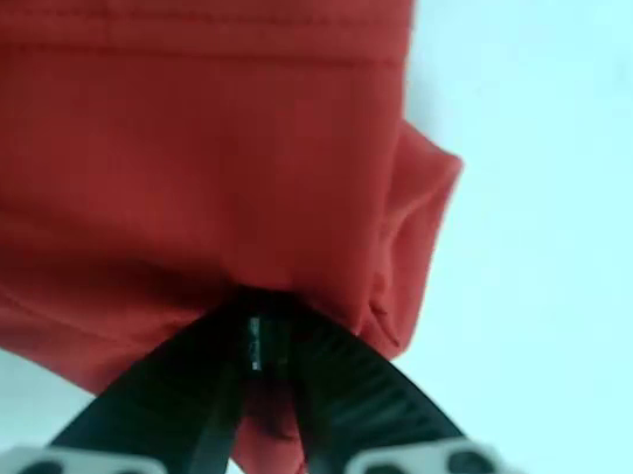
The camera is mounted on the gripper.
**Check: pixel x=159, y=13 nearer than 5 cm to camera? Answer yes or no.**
no

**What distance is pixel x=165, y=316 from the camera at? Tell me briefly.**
12.9 cm, roughly.

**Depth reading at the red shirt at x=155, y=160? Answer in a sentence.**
It's 11.4 cm away.

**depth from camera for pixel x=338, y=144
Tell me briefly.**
Somewhere near 11.3 cm.

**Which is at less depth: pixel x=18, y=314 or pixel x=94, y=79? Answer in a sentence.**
That would be pixel x=94, y=79.

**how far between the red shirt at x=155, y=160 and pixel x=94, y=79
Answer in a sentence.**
They're about 2.0 cm apart.

